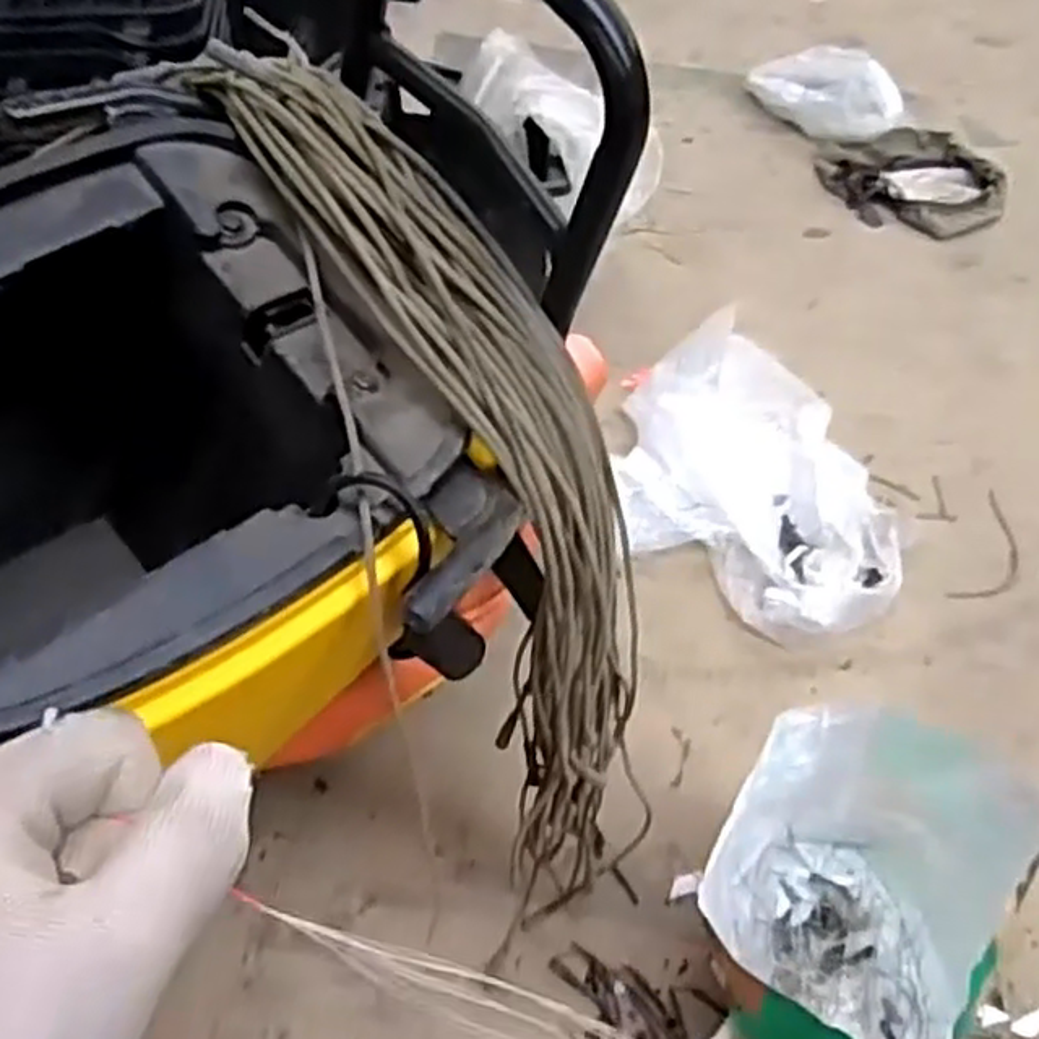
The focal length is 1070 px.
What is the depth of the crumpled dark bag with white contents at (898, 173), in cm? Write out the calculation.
Edge pixels: (813, 160), (1006, 199)
Real size ≈ 32.4 cm
Apparent size = √((1006 − 813)² + (199 − 160)²) = 197 px
Distance = focal length × real size ÷ apparent size = 1070 × 32.4 ÷ 197 = 176.0 cm
